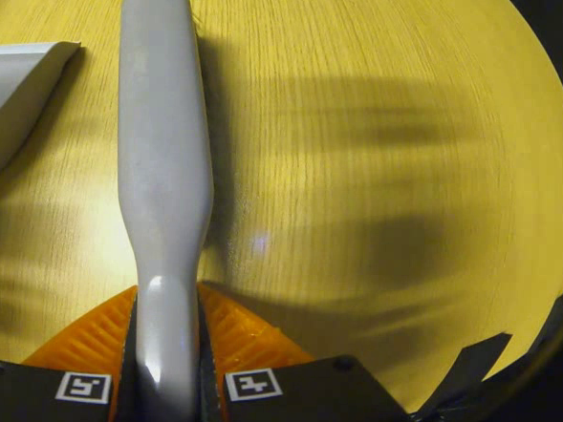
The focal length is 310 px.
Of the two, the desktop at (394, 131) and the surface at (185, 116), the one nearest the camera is the surface at (185, 116).
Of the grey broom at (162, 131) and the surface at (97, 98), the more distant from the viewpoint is the surface at (97, 98).
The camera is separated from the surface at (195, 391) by 3 inches.
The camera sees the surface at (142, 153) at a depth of 3 inches.
